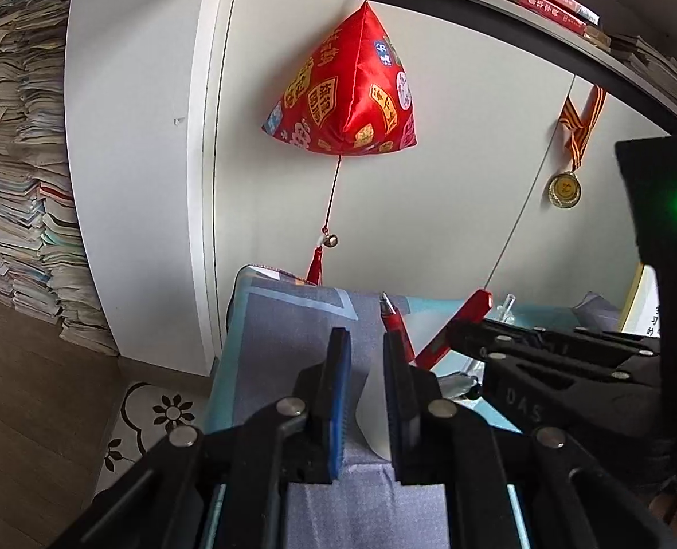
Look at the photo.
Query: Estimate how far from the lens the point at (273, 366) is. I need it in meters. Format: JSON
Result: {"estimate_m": 0.282}
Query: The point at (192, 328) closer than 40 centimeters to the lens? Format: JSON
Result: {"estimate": false}
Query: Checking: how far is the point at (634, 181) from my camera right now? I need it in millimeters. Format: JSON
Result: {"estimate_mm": 71}
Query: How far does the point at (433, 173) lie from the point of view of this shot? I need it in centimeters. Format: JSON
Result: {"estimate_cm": 51.1}
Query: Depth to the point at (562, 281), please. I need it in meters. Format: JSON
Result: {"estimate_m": 0.654}
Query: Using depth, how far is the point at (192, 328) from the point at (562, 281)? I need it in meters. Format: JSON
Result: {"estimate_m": 0.774}
